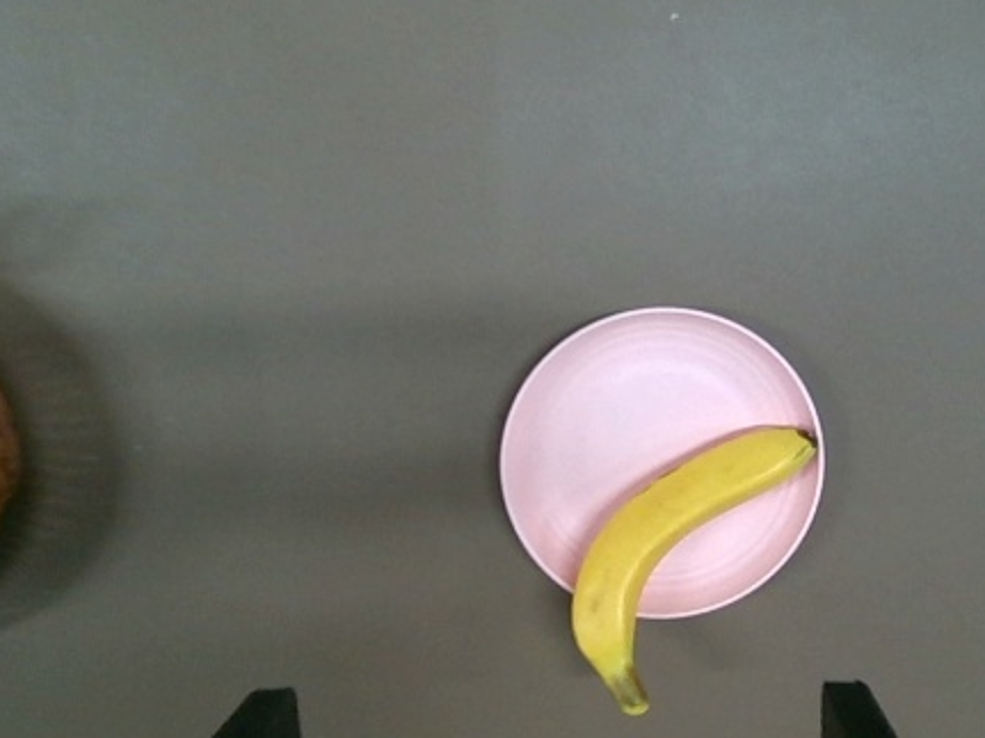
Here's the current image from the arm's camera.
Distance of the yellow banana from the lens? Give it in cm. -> 52.9 cm.
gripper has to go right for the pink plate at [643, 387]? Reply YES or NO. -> YES.
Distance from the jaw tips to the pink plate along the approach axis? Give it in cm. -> 38.0 cm.
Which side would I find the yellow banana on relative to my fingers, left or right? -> Right.
